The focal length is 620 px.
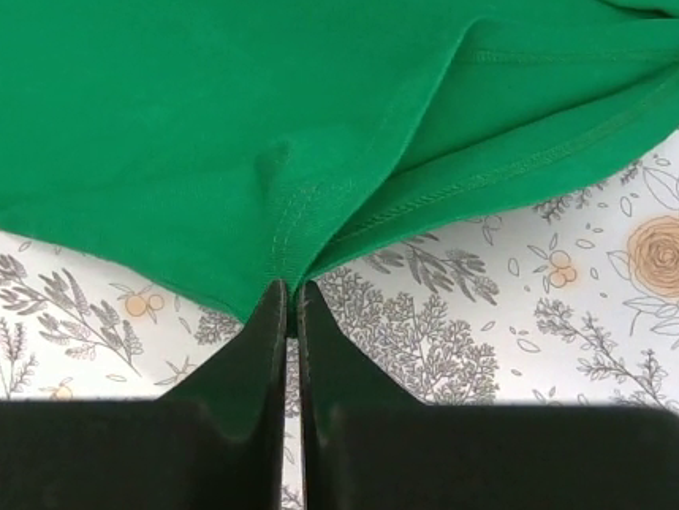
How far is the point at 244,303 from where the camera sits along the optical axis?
269 mm

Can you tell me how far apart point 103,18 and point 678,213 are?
1.038 feet

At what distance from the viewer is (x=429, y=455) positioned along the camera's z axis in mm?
33

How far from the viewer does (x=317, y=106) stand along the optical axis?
1.051 ft

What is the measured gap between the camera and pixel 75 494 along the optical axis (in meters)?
0.031

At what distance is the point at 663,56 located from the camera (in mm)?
304

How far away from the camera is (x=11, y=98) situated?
0.328 meters

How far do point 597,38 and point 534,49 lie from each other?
32mm

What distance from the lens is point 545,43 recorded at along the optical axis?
12.12 inches

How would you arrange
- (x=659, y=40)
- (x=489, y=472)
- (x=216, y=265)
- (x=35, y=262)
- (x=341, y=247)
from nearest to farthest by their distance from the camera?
1. (x=489, y=472)
2. (x=341, y=247)
3. (x=216, y=265)
4. (x=659, y=40)
5. (x=35, y=262)

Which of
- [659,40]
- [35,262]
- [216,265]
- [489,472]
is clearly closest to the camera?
[489,472]

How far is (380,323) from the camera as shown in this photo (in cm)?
31.5

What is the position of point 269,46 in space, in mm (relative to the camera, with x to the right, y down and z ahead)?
(-37, -111, 324)

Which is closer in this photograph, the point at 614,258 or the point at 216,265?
the point at 216,265

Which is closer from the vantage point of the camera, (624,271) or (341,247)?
(341,247)

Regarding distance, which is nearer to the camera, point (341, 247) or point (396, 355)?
point (341, 247)

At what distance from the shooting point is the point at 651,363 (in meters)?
0.309

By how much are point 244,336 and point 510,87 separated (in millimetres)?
234

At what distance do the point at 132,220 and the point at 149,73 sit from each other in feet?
0.276

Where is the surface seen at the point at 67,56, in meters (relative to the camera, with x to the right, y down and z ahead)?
(-0.151, -0.110, 0.328)

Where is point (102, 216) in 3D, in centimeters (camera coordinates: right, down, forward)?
(-12.1, -2.0, 30.9)

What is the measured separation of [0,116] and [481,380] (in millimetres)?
291
